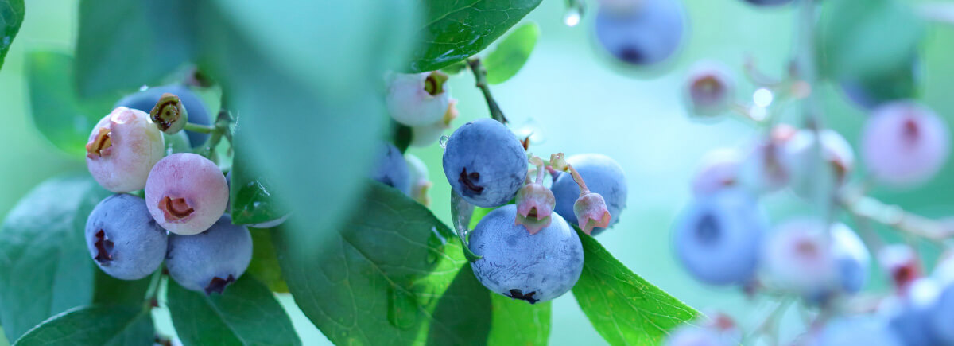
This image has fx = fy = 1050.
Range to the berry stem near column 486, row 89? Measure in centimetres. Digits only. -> 14.9
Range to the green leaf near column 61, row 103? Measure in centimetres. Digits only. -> 17.6
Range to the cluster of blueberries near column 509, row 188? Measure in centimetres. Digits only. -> 13.4
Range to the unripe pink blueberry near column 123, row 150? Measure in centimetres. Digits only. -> 13.0
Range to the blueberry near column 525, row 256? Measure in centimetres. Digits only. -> 13.3
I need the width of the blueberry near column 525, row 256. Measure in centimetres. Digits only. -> 1.5
